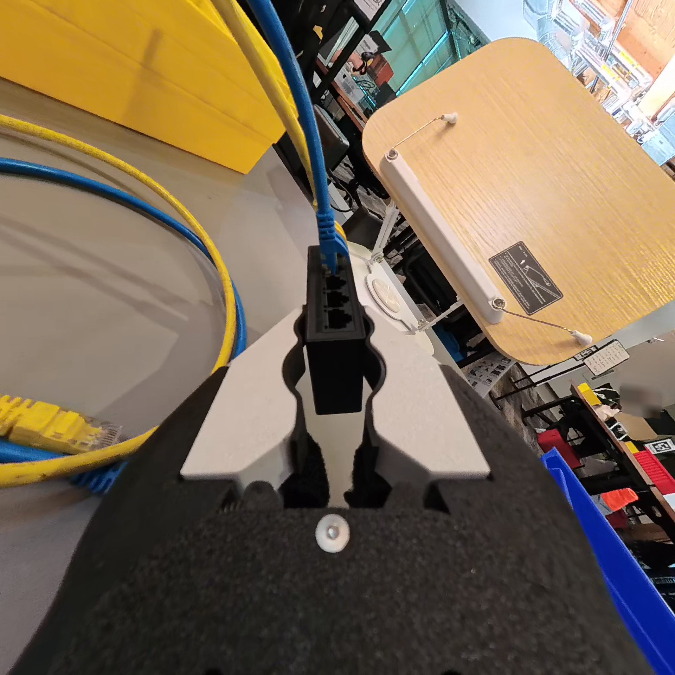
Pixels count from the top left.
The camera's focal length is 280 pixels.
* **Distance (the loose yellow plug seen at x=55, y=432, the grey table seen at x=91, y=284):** 83 millimetres.
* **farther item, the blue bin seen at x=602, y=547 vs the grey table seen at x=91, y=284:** The blue bin.
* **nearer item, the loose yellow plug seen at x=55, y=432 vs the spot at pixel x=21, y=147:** The loose yellow plug seen at x=55, y=432.
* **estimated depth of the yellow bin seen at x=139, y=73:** 201 millimetres.
